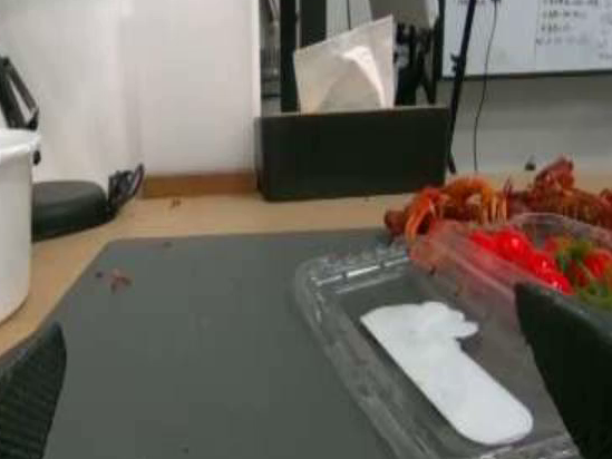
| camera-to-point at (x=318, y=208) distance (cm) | 62.7 |
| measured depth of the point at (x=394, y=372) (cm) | 28.8 |
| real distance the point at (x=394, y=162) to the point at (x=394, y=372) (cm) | 40.9 |
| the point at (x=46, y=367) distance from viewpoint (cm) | 10.4 |
